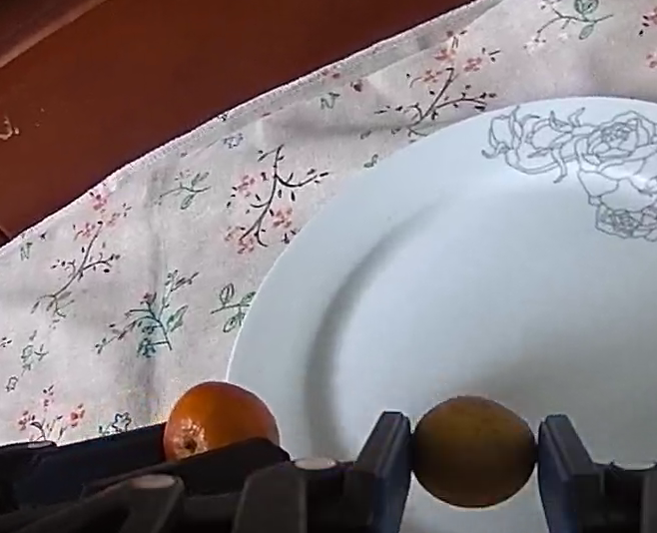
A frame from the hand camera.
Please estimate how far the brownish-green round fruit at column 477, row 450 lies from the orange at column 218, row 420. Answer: 7.5 cm.
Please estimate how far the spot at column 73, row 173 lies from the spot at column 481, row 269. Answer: 25.8 cm.
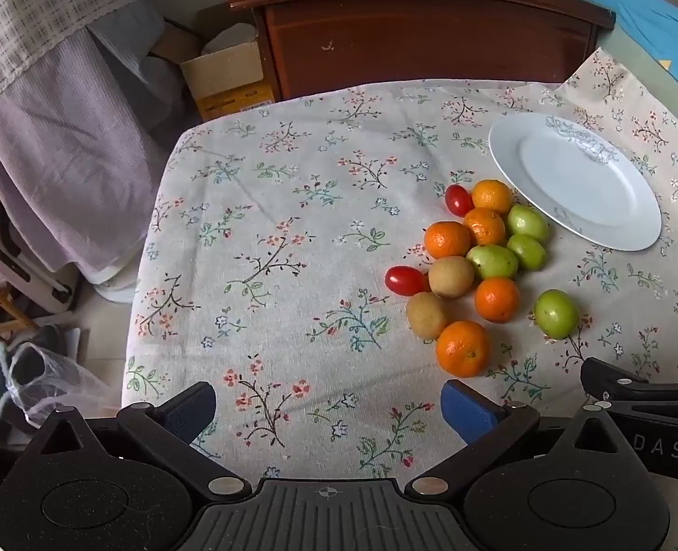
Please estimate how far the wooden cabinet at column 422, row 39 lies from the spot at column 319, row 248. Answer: 29.2 cm.
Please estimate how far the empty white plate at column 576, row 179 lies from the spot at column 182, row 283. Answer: 37.0 cm.
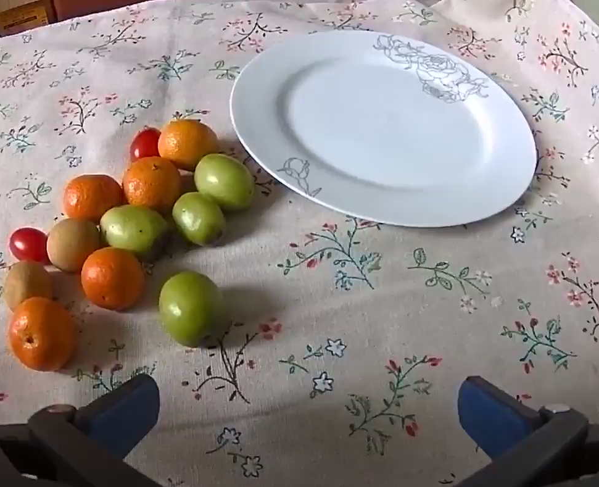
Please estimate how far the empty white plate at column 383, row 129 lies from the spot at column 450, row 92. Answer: 7.7 cm.
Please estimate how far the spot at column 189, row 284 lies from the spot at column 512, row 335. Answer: 15.3 cm.
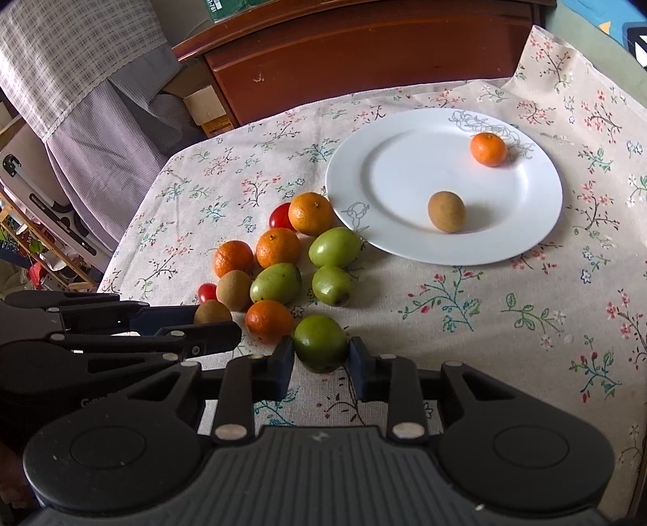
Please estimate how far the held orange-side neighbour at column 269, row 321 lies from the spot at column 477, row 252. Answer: 13.8 cm.
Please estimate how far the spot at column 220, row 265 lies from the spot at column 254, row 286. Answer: 3.9 cm.
